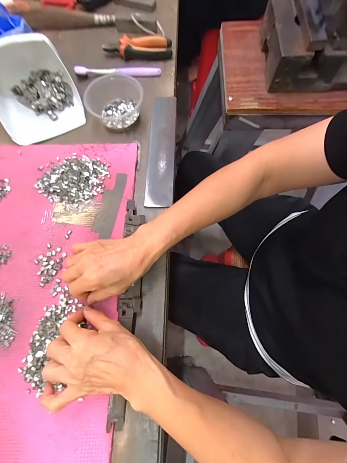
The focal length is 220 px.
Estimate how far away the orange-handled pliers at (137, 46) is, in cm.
49.8
